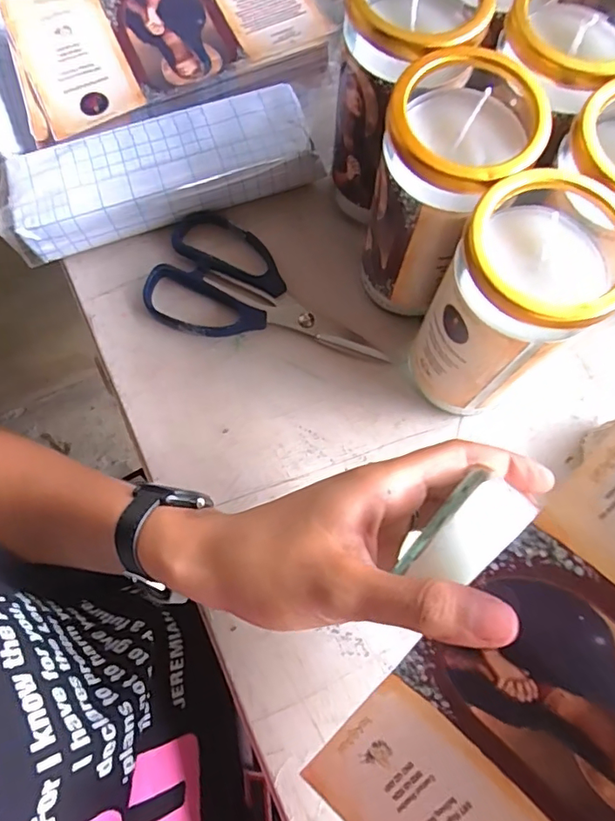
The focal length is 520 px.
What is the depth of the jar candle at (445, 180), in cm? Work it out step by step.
Opposite edges: (527, 68), (364, 289)
Physical span across the view ≈ 15.2 cm
Apparent span = √((527 − 364)² + (289 − 68)²) = 275 px
Distance = focal length × physical span / apparent span = 520 × 15.2 / 275 = 28.7 cm
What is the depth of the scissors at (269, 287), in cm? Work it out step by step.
Opposite edges: (171, 242), (388, 362)
Physical span across the view ≈ 16.7 cm
Apparent span = √((388 − 171)² + (362 − 242)²) = 248 px
Distance = focal length × physical span / apparent span = 520 × 16.7 / 248 = 35.0 cm
